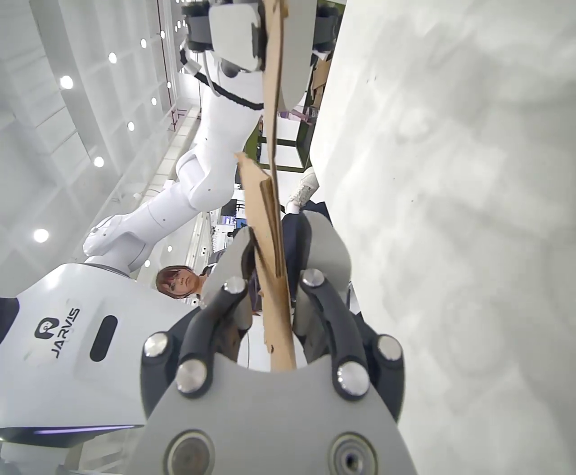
| depth at the spot at pixel <147, 160> | 556 centimeters |
| closer to viewer the spot at pixel <356, 81> vs the spot at pixel <91, 72> | the spot at pixel <356, 81> |
| the spot at pixel <63, 109> camera distance | 350 centimeters |
| the spot at pixel <410, 95> camera range | 23 centimeters |
